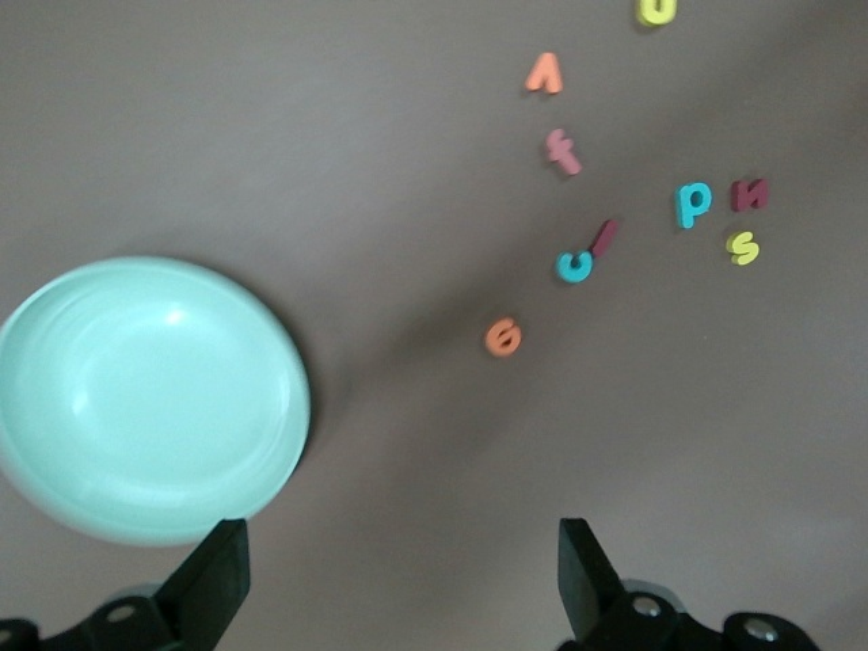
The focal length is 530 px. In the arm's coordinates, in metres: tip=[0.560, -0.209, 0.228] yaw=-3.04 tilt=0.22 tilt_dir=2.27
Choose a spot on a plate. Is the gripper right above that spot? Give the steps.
Plate: pixel (155, 393)
Spot straight below the gripper: (383, 334)
Offset right in the image ≈ -0.158 m
Offset up in the image ≈ -0.031 m
Image right, in the arm's axes = (cos(yaw), sin(yaw)) = (cos(-3.04), sin(-3.04)) = (-0.995, -0.101)
Image up, in the arm's axes = (-sin(yaw), cos(yaw)) = (0.101, -0.995)
Move = offset right * image right + offset up * image up = -0.158 * (-0.995, -0.101) + (-0.031) * (0.101, -0.995) = (0.154, 0.047) m
New position = tip + move = (0.560, -0.209) + (0.154, 0.047) = (0.714, -0.162) m
Length of the move = sqrt(0.154^2 + 0.047^2) = 0.161 m
Lined up (within 0.02 m)? 0.161 >= 0.02, so no
